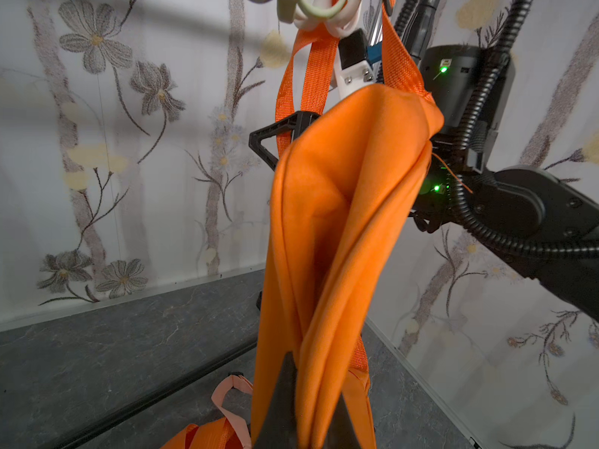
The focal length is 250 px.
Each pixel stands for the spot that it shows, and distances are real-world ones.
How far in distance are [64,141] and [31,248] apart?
8.11 inches

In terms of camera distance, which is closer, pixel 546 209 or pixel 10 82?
pixel 546 209

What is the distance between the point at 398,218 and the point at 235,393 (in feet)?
1.758

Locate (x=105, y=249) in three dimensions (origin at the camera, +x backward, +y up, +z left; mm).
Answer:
(-561, -50, 420)

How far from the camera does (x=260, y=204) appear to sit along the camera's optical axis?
734mm

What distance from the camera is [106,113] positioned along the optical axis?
1.519 ft

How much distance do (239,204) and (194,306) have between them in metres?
0.267

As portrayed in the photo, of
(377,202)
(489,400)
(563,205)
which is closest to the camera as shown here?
(377,202)

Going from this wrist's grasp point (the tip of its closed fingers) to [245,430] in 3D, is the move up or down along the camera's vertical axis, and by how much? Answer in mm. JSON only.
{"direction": "down", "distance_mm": 246}

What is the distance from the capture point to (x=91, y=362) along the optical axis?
0.476m

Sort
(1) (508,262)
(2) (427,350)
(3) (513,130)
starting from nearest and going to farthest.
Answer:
(1) (508,262) → (3) (513,130) → (2) (427,350)

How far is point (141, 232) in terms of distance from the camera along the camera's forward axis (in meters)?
0.586

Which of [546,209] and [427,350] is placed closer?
[546,209]

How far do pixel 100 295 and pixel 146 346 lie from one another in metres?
0.186

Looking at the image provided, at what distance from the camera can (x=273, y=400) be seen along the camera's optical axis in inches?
2.81

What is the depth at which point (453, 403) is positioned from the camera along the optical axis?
23.62 inches

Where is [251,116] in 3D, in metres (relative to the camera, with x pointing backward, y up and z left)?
(-0.605, 0.244, 0.115)

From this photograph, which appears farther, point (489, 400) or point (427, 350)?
point (427, 350)

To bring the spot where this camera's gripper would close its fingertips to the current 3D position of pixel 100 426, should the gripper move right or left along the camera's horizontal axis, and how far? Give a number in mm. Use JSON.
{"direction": "left", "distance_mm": 313}

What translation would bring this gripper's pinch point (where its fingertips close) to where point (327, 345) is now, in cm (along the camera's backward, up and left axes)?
(3.0, 2.0, -0.4)

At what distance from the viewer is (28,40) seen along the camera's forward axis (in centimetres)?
38.4

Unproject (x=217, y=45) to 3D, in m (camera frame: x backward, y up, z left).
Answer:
(-0.507, 0.337, 0.164)

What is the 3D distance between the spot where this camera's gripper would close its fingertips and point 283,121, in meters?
0.182

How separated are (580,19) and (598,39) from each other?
1.69 inches

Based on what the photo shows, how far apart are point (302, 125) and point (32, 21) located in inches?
18.53

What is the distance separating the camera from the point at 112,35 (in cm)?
42.8

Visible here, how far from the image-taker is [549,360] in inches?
17.89
